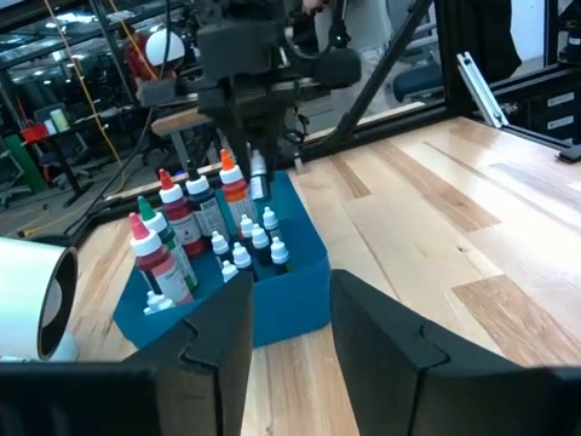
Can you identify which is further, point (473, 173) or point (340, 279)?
point (473, 173)

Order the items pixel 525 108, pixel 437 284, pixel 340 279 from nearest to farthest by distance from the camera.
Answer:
1. pixel 340 279
2. pixel 437 284
3. pixel 525 108

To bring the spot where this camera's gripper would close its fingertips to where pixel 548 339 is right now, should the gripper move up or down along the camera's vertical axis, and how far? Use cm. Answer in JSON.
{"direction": "down", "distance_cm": 6.3}

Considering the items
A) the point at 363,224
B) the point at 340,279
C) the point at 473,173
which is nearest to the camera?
the point at 340,279

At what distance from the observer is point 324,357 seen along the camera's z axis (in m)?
0.31

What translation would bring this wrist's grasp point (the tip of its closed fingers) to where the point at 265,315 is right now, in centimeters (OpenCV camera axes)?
(-2.2, 6.0, 21.2)

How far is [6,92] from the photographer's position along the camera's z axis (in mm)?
3526

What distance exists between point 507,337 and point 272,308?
0.564 ft

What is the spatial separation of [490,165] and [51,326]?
21.65 inches

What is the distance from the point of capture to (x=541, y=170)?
489 millimetres

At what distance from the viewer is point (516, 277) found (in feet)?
1.12

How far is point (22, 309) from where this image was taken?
0.30 m

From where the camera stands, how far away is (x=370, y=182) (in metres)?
0.59

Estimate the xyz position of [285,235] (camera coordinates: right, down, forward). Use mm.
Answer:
(-8, 23, 504)

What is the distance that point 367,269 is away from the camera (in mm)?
402

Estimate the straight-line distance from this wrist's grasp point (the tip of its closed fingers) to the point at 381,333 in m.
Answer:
0.04

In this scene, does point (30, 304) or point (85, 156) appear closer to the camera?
point (30, 304)

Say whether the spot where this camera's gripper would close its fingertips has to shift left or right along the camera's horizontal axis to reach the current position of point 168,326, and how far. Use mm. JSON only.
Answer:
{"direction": "left", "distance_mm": 99}

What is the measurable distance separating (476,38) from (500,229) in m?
0.48

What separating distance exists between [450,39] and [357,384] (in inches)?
30.45

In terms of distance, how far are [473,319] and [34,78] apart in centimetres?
436.5

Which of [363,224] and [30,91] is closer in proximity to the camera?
[363,224]

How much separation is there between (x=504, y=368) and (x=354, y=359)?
0.108ft

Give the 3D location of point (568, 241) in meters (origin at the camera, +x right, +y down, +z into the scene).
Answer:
(0.245, 0.021, 0.364)

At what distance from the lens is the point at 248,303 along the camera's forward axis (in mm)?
89

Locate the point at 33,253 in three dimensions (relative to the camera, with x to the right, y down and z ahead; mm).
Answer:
(-232, 32, 333)

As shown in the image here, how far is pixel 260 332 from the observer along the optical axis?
1.082 ft
